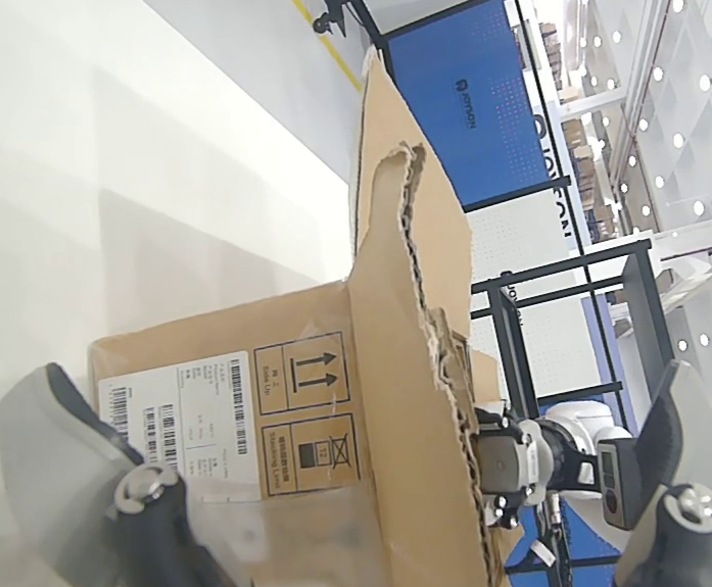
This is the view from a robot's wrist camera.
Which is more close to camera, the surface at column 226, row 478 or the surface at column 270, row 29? the surface at column 226, row 478
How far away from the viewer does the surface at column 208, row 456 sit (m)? 0.237 m
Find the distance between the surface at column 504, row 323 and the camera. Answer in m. 1.130 m
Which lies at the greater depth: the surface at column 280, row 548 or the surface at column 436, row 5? the surface at column 436, row 5
